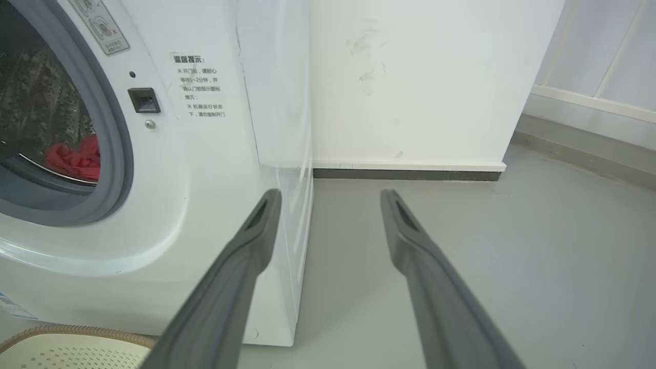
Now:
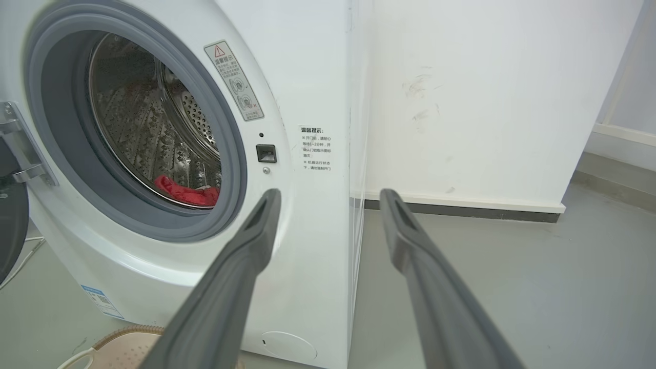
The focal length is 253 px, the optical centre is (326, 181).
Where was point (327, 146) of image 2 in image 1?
[213, 83]
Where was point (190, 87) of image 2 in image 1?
[25, 11]
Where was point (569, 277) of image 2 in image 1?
[508, 231]
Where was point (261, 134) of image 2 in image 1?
[132, 73]
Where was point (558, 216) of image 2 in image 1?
[500, 174]
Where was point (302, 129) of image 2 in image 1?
[175, 58]
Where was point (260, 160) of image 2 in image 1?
[138, 110]
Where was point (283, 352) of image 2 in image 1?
hidden
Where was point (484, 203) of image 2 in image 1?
[431, 166]
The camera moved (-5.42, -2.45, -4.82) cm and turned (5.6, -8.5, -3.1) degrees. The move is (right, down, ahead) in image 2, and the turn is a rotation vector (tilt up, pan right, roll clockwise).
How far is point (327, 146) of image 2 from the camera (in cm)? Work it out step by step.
In image 1: (213, 83)
Lens distortion: small
Without the rotation = (213, 83) rotated by (-5.6, 8.5, 3.1) degrees = (263, 110)
Shift in x = 263 - 327 = -64 px
Pixels from centre = 263 - 326 = -63 px
Depth = (focal length × move right - pixels from centre × move ahead) / shift = (253 × (-5.42) - (-63) × (-4.82)) / (-64) = (-1371.26 - 303.66) / (-64) = -1674.92 / (-64) = 26.2 cm
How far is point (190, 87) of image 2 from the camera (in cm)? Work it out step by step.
In image 1: (25, 11)
Lens distortion: too large to triangulate
Depth by eye ≈ 27.3 cm
